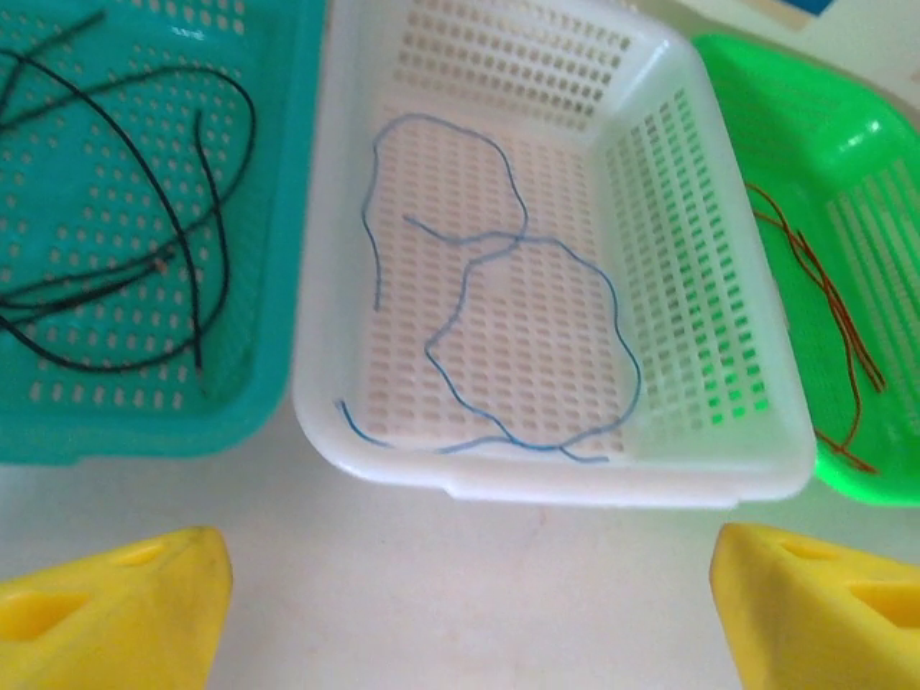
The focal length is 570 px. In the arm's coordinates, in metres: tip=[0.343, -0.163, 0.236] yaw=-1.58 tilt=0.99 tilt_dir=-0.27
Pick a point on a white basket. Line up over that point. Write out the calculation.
White basket: pixel (595, 101)
Spot straight below the gripper: (305, 615)
Error right in the image ≈ 0.174 m
Error up in the image ≈ 0.374 m
Image right, in the arm's axes = (cos(yaw), sin(yaw)) = (cos(-1.58), sin(-1.58)) = (-0.009, -1.000)
Image up, in the arm's axes = (-sin(yaw), cos(yaw)) = (1.000, -0.009)
Move = error right × image right + error up × image up = 0.174 × (-0.009, -1.000) + 0.374 × (1.000, -0.009) = (0.372, -0.177) m
Target = tip + move = (0.343, -0.163) + (0.372, -0.177) = (0.715, -0.340) m
Length of the move = √(0.372² + (-0.177)²) = 0.412 m
Already lined up (within 0.02 m)? 0.412 ≥ 0.02, so no
